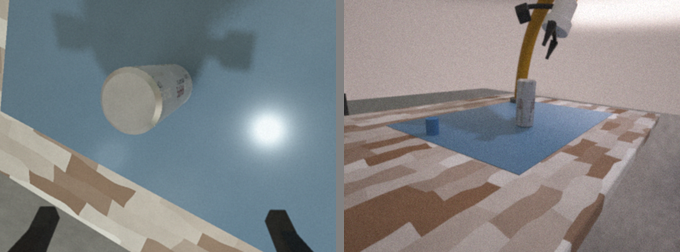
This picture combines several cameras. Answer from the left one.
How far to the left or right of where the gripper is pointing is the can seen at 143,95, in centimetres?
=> 1.4 cm left.
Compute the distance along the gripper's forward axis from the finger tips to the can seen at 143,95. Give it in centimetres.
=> Around 9.2 cm.
